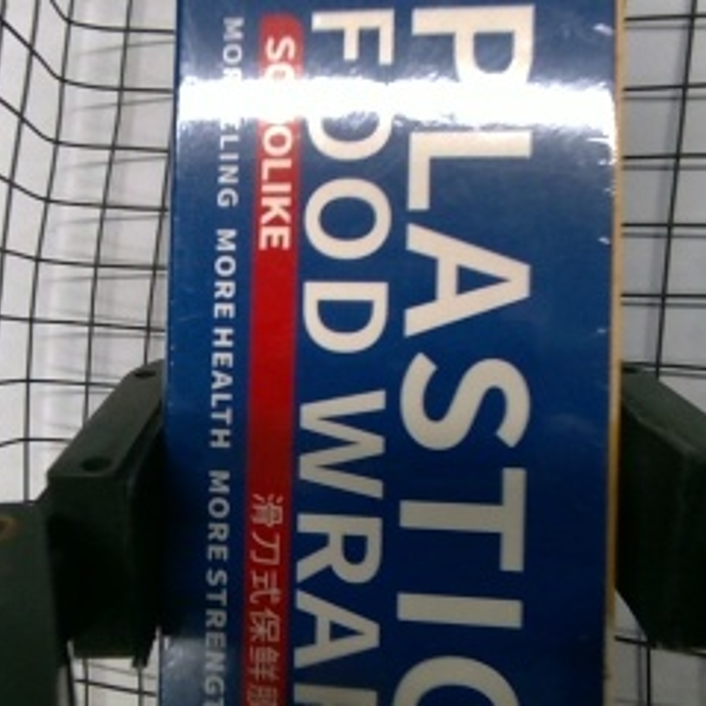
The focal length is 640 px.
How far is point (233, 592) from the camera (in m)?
0.068
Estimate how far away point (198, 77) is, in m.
0.066
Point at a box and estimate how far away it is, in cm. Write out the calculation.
Position in the image: (395, 366)
Edge pixels: (169, 351), (610, 354)
Apparent span = √((610 - 169)² + (354 - 351)²) = 441 px
Real span ≈ 4.6 cm
Distance from the camera = focal length × real span / apparent span = 640 × 4.6 / 441 = 6.7 cm
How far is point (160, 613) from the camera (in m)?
0.070
